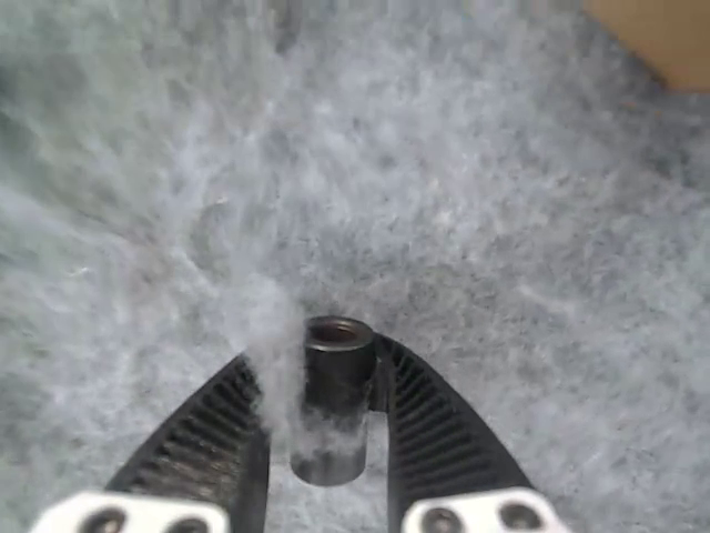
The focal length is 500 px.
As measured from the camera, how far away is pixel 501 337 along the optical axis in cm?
12.6

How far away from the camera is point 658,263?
12.1cm

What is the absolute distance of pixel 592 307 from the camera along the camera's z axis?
0.124 m

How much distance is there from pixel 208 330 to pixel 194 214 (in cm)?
2.9

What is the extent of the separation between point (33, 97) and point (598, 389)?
0.151 meters

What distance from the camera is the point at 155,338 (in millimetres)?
123

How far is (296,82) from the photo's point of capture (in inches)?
4.29

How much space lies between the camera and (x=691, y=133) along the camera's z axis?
114 millimetres

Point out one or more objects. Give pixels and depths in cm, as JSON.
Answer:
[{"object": "black sleeve", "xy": [334, 393], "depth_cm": 10.7}]

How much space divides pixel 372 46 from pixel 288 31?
0.018 meters

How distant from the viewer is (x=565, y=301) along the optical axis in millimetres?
123

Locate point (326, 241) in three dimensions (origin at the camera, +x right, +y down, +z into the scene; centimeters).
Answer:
(-0.9, -0.6, 11.8)

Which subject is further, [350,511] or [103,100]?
[350,511]

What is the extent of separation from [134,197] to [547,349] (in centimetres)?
10.6

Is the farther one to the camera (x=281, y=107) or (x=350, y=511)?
(x=350, y=511)

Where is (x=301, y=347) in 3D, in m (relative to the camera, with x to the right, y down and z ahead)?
(-0.014, 0.017, 0.109)

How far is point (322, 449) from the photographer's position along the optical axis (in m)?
0.110
